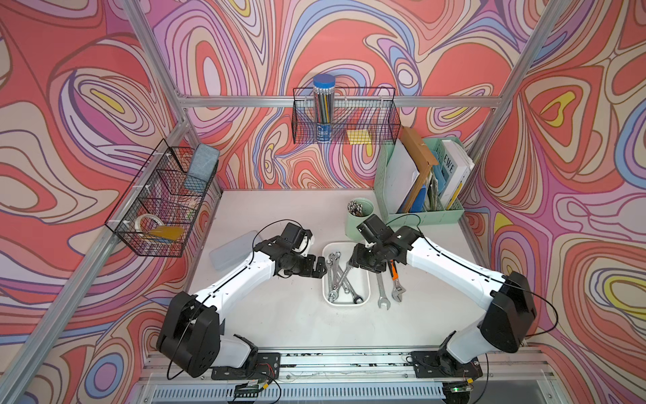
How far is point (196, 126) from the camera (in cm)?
99.5
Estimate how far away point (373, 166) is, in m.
1.17
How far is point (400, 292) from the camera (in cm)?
89.3
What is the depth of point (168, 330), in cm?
43.6
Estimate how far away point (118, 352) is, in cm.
66.1
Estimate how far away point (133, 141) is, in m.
0.72
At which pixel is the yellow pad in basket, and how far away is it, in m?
(171, 232), 0.685 m
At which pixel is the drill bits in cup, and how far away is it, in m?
(355, 208), 0.930 m
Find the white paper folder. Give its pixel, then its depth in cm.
(403, 169), 93.9 cm
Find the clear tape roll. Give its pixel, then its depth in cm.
(144, 223), 71.9 cm
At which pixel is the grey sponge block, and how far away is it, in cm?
(204, 166), 82.6 cm
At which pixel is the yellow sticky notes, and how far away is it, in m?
(363, 135), 0.929 m
